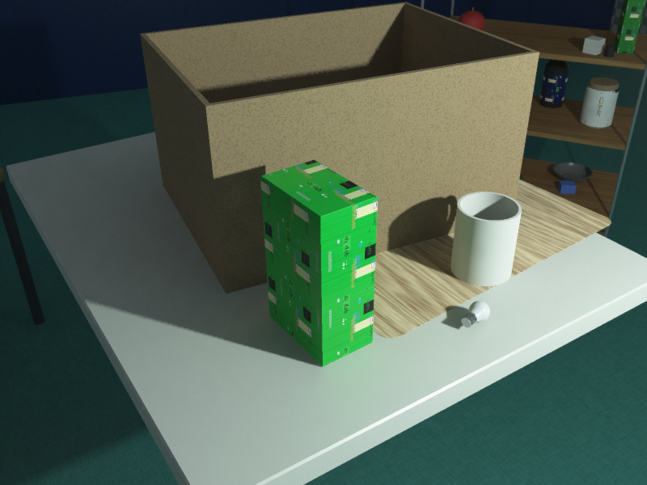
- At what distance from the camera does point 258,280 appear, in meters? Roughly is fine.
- 0.76 metres
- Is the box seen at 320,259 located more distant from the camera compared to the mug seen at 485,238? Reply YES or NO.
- NO
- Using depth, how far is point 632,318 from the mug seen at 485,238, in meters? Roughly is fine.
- 1.31 metres
